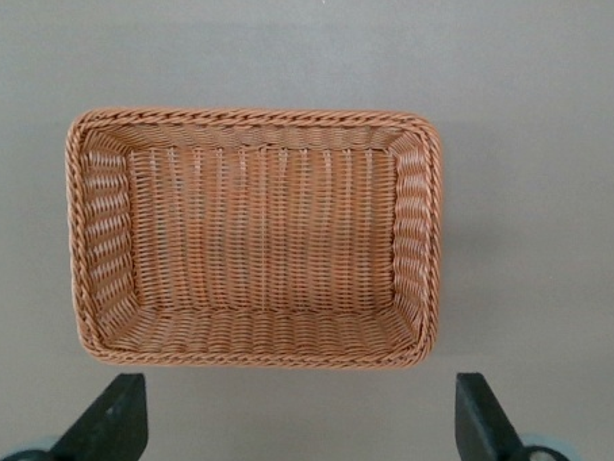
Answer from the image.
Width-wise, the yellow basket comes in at 23.8 cm.
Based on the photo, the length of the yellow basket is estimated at 33.6 cm.
